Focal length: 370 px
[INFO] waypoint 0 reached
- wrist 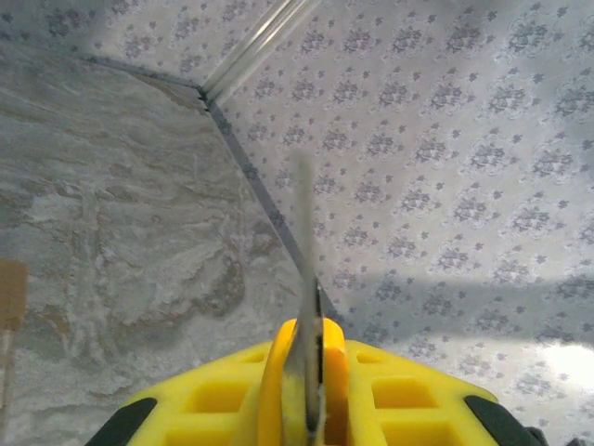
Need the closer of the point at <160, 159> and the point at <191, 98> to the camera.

point at <160, 159>

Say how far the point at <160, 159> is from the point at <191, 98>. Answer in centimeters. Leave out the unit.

20.8

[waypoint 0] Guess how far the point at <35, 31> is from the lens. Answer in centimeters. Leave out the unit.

47.6

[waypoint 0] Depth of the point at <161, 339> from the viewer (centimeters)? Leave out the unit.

39.4

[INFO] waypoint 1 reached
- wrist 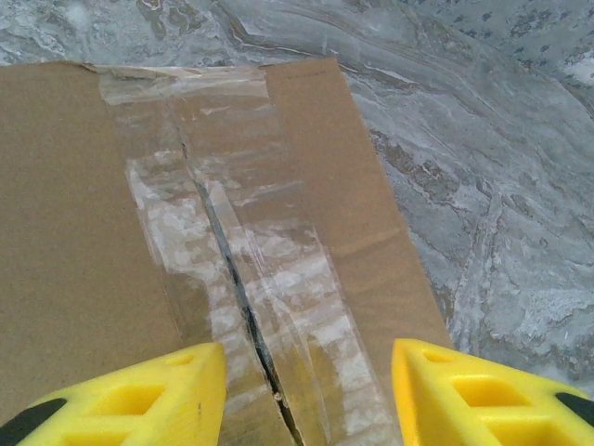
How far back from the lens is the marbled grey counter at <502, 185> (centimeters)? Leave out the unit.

42.4

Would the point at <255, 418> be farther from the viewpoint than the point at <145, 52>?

No.

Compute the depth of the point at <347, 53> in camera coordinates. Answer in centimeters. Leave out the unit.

37.4

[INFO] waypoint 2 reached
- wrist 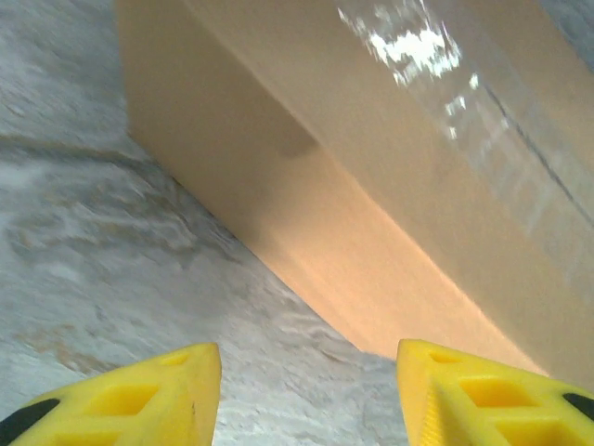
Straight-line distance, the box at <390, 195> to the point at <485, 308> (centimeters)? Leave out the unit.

5.0

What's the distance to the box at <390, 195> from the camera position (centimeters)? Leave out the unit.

11.1

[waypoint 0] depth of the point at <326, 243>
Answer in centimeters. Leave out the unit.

71.5

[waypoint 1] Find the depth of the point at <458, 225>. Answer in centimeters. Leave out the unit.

37.9

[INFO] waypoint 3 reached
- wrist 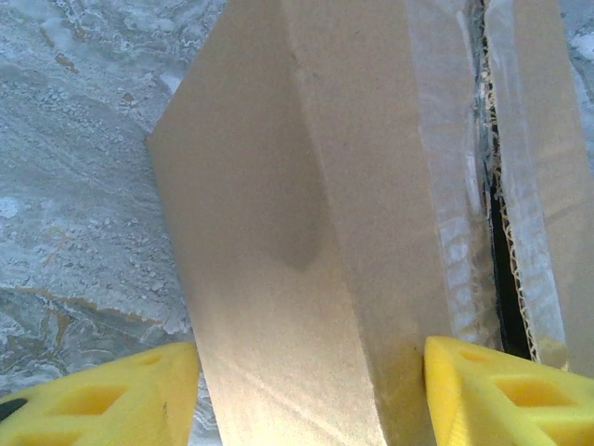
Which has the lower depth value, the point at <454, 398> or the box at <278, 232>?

point at <454, 398>

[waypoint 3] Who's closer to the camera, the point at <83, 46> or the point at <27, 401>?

point at <27, 401>

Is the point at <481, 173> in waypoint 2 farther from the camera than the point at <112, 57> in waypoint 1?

No.

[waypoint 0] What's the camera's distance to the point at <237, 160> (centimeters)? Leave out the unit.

74.0

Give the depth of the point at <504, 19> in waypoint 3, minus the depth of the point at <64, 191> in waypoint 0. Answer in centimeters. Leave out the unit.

-28.0

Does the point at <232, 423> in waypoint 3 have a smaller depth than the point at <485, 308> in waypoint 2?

No.

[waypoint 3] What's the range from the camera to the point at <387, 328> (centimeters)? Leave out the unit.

8.4

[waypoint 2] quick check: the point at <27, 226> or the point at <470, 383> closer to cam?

point at <470, 383>

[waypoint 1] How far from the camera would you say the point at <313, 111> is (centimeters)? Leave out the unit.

12.7

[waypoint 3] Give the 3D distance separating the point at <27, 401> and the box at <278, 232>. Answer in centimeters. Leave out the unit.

6.1

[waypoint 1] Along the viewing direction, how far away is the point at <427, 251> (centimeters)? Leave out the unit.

35.2

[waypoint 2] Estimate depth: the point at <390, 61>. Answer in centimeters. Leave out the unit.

11.8

